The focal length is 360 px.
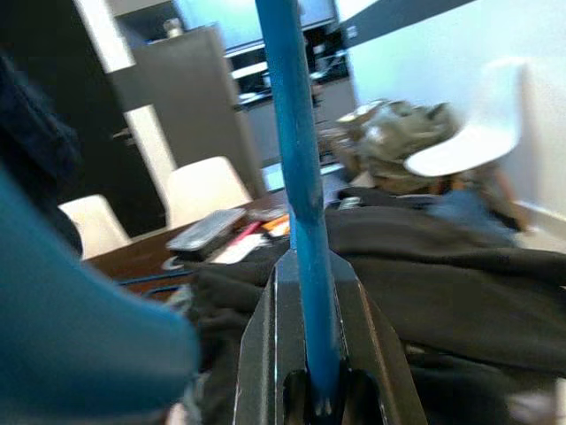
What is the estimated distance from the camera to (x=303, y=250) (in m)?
0.07

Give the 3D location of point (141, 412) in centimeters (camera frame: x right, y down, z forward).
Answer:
(-2.8, 4.0, 7.1)

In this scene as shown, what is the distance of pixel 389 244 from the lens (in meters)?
0.28

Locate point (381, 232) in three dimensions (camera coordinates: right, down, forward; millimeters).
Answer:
(81, 20, 294)

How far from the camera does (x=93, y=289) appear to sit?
0.227 ft

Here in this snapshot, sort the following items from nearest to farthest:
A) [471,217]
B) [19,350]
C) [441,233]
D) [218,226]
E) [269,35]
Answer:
[269,35] → [19,350] → [441,233] → [471,217] → [218,226]

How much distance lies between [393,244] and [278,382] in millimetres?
232

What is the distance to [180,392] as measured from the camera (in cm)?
7.3

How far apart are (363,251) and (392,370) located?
0.699 feet

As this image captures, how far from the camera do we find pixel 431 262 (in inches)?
10.97

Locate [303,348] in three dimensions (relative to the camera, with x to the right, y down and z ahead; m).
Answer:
(0.004, 0.027, 0.069)

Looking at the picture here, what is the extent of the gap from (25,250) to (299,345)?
0.07 metres

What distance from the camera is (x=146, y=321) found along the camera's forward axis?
75mm

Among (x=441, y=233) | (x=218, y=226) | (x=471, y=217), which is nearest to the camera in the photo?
(x=441, y=233)

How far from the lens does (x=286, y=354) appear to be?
6.9cm

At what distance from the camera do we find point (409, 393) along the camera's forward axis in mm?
66

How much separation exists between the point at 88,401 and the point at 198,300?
1.025 ft

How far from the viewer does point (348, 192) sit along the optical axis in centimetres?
46.5

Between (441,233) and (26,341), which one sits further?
(441,233)

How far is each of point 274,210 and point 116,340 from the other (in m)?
0.74

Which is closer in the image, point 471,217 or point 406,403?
point 406,403

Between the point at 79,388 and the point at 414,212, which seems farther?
the point at 414,212

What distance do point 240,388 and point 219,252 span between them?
64.3 cm
